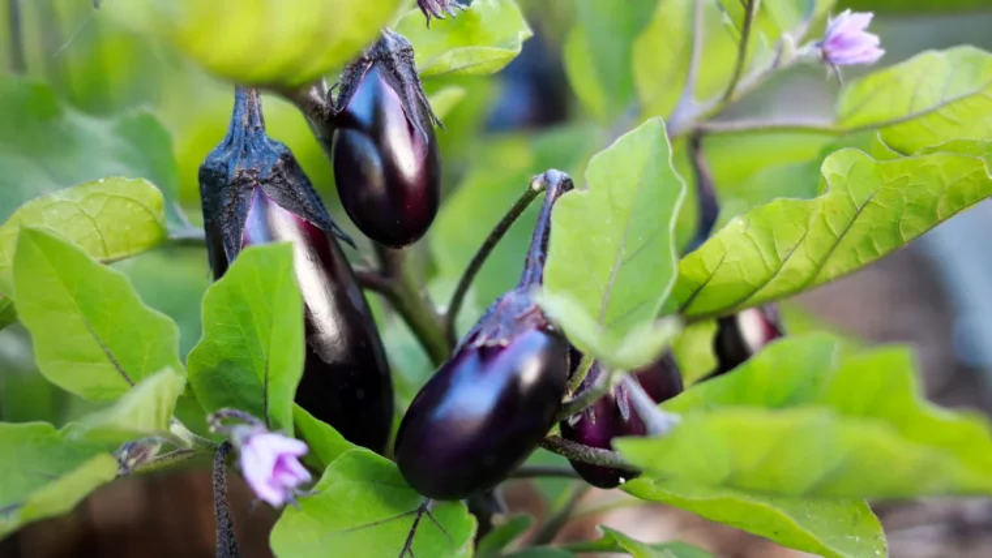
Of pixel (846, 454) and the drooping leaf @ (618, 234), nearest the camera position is pixel (846, 454).
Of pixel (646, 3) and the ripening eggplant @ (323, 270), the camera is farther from pixel (646, 3).
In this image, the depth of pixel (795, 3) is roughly 630 millimeters.
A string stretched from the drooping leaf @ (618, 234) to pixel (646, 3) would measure 272 millimeters.
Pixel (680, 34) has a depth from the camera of 711 millimeters.
